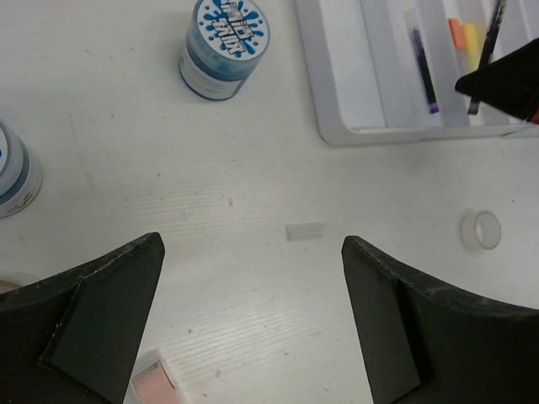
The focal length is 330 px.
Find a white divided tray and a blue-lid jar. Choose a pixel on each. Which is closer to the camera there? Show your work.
White divided tray: pixel (364, 71), depth ≈ 39.3 cm
Blue-lid jar: pixel (227, 41), depth ≈ 25.5 cm
Depths: 25.5 < 39.3
Closer: blue-lid jar
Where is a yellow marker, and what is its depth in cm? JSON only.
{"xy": [472, 48], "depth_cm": 44.9}
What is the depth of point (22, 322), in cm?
6.5
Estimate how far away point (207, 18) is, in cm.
25.1
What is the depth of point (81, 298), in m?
0.086
